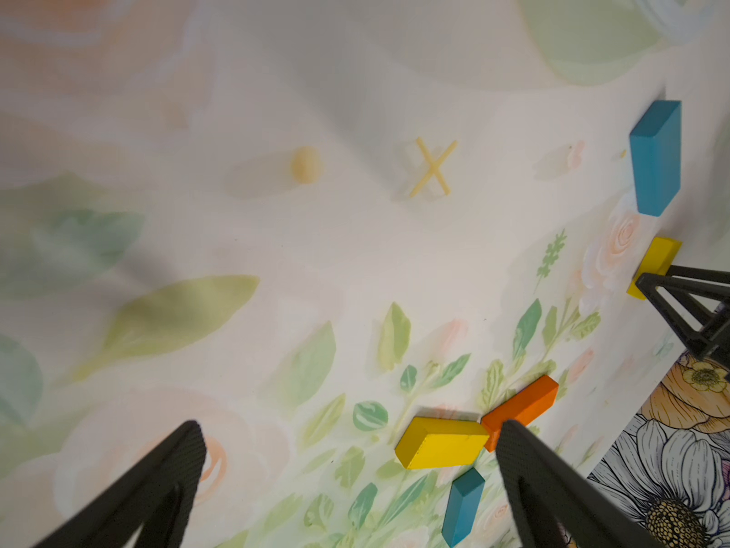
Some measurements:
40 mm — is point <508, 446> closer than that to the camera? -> no
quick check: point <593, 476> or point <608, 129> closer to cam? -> point <608, 129>
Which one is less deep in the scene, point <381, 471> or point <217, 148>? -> point <217, 148>
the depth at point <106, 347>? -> about 102 mm
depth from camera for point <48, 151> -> about 76 mm
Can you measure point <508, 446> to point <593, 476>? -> about 835 mm
